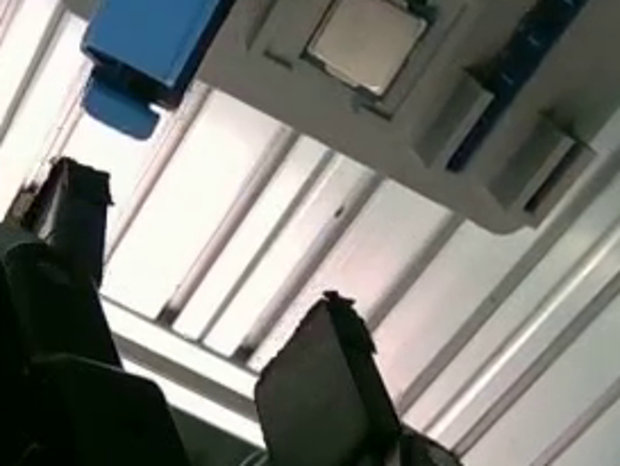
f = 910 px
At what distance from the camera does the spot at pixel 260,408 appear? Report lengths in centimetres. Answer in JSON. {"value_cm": 15.3}
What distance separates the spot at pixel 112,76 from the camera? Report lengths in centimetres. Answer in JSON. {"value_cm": 19.3}
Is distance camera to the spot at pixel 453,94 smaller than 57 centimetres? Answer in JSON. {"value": true}
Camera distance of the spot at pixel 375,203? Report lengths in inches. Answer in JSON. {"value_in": 15.3}
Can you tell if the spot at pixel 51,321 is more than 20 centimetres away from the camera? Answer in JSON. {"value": false}
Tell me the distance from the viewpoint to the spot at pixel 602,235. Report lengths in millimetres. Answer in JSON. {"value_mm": 408}
